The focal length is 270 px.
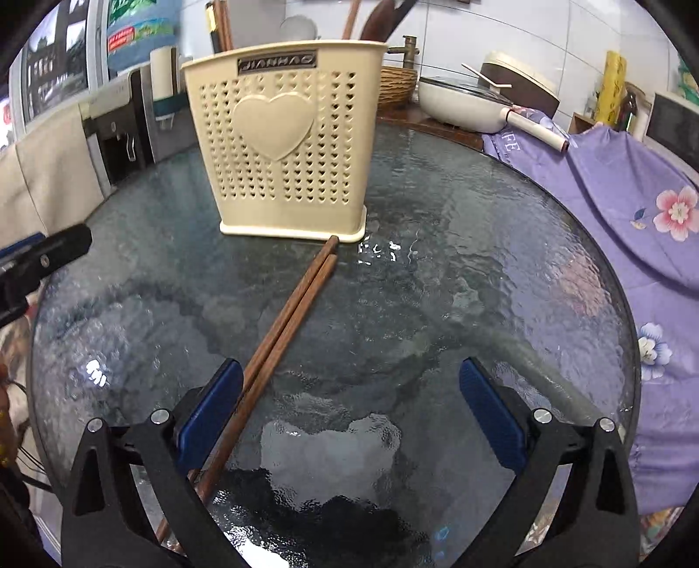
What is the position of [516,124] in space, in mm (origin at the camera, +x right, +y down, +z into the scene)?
(428, -404, 500)

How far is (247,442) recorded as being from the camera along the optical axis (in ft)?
0.370

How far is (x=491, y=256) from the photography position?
0.740 feet

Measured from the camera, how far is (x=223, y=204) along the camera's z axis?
20.7 centimetres

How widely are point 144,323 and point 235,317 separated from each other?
77mm

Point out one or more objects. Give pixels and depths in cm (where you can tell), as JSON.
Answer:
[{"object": "white pan", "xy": [459, 100], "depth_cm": 51.8}, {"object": "purple flowered cloth", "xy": [621, 209]}]

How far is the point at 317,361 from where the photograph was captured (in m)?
0.149

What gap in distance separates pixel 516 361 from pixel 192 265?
0.258 metres

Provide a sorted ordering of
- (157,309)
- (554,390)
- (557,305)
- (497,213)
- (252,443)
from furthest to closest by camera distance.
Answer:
(497,213), (557,305), (157,309), (554,390), (252,443)

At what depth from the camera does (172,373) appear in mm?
133

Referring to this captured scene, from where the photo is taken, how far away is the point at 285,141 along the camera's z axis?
0.162 metres

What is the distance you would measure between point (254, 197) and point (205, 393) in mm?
165

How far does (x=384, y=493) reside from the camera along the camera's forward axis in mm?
99

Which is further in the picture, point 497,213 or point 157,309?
point 497,213

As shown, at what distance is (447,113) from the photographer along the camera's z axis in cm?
57.1

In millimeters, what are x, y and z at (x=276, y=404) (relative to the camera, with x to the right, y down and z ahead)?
(-38, 65, 129)

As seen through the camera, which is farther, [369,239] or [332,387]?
[369,239]

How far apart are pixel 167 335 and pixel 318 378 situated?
108 mm
